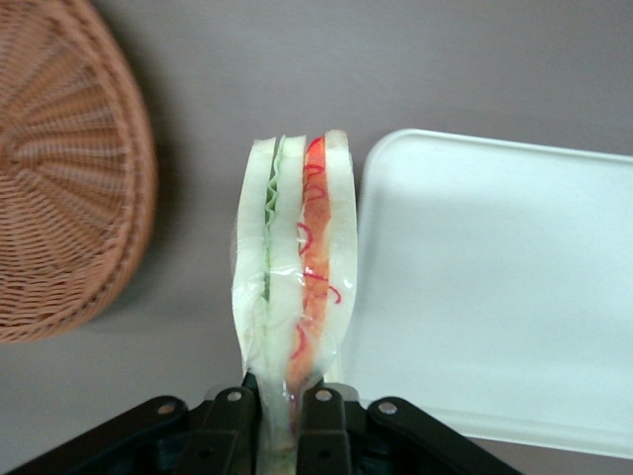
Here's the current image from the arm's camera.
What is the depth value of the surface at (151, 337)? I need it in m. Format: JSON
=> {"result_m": 0.358}
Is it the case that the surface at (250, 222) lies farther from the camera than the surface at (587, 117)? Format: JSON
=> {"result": false}
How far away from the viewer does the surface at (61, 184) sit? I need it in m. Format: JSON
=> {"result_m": 0.303}
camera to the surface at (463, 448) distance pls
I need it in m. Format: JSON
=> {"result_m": 0.092}
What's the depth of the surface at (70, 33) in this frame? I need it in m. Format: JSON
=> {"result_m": 0.228}
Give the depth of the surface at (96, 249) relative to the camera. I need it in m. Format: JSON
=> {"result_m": 0.315}
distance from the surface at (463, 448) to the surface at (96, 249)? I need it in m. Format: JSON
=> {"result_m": 0.316}
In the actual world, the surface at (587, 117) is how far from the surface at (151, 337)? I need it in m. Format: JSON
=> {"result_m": 0.405}
